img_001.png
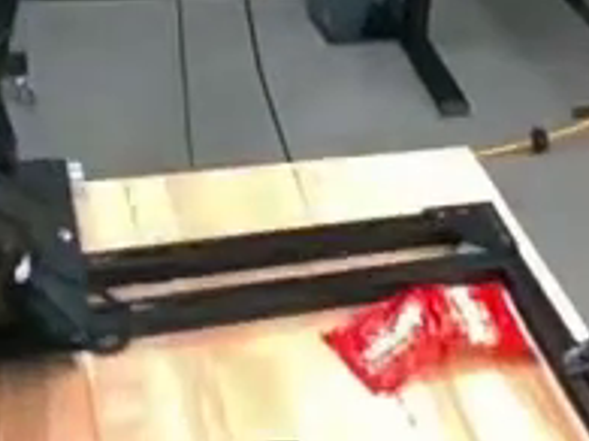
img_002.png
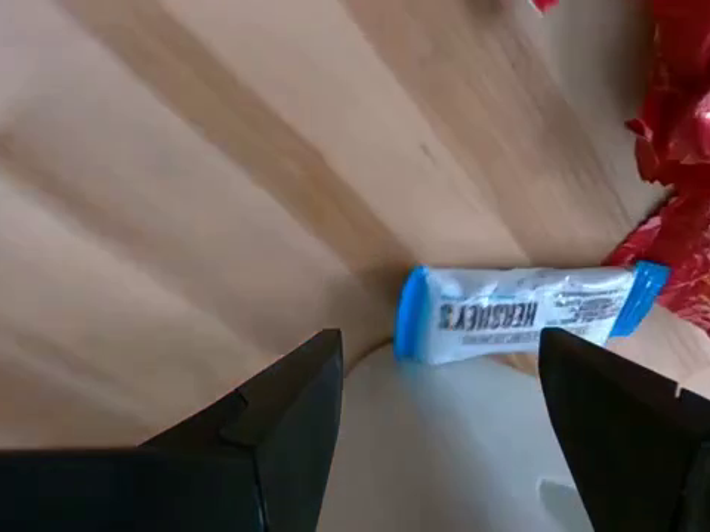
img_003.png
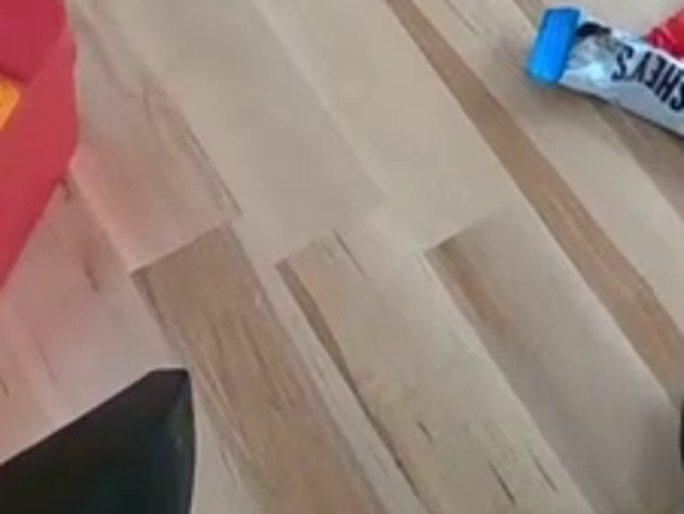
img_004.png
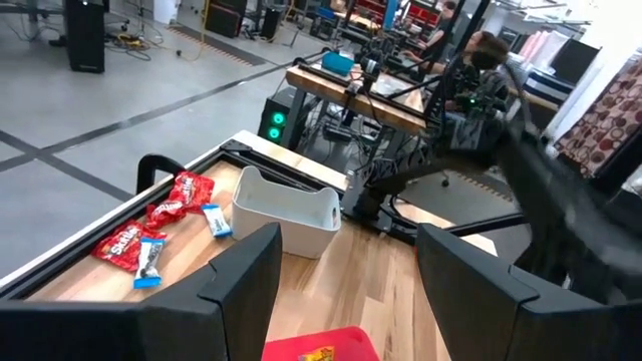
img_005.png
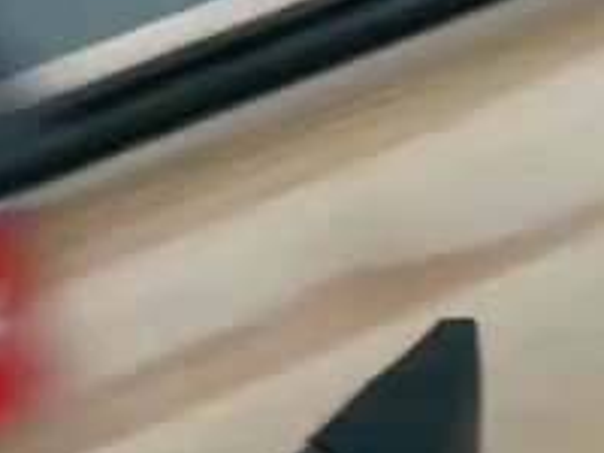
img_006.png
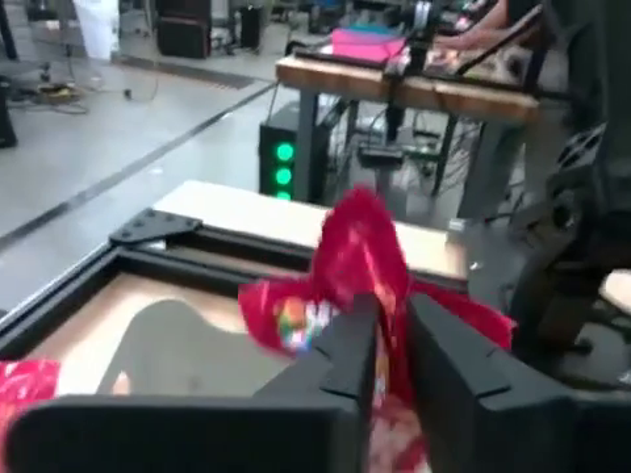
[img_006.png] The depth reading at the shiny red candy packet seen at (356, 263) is 10.9 cm.
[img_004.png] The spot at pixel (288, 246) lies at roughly 58.4 cm from the camera.
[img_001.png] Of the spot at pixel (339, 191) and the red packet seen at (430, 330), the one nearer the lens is the red packet seen at (430, 330).
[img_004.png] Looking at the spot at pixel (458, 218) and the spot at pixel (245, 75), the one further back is the spot at pixel (245, 75).
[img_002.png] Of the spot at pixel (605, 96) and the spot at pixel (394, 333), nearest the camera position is the spot at pixel (605, 96).
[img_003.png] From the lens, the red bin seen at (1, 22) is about 32.0 cm away.
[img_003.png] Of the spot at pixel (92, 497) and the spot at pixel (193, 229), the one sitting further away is the spot at pixel (193, 229).
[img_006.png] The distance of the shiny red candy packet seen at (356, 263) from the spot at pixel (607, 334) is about 31.7 cm.
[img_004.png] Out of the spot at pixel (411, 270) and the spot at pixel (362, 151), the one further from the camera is the spot at pixel (362, 151).
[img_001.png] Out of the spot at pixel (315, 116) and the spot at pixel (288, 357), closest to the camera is the spot at pixel (288, 357).
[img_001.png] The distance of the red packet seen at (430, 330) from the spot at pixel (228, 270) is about 15.8 cm.
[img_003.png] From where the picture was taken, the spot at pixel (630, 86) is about 35.3 cm away.
